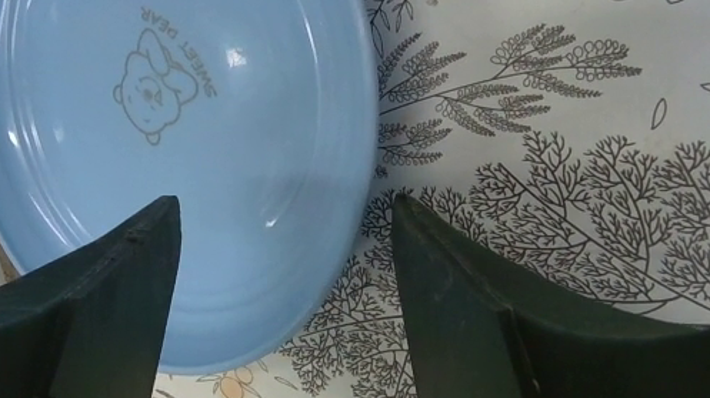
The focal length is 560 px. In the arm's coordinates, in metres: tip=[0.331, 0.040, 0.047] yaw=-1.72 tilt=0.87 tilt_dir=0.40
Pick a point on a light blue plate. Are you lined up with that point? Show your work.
Light blue plate: pixel (157, 34)
Where the gripper would land if lowered vertically: (339, 184)
Gap right in the image: about -0.071 m
Gap up in the image: about 0.047 m
Image right, in the arm's axes = (cos(yaw), sin(yaw)) = (cos(-1.72), sin(-1.72)) = (-0.149, -0.989)
Image up, in the arm's axes = (-sin(yaw), cos(yaw)) = (0.989, -0.149)
Move = gap right * image right + gap up * image up = -0.071 * (-0.149, -0.989) + 0.047 * (0.989, -0.149) = (0.057, 0.063) m
Goal = tip + move = (0.331, 0.040) + (0.057, 0.063) = (0.388, 0.103) m
Distance to move = sqrt(0.057^2 + 0.063^2) = 0.085 m
Lined up (within 0.02 m)? 0.085 >= 0.02, so no
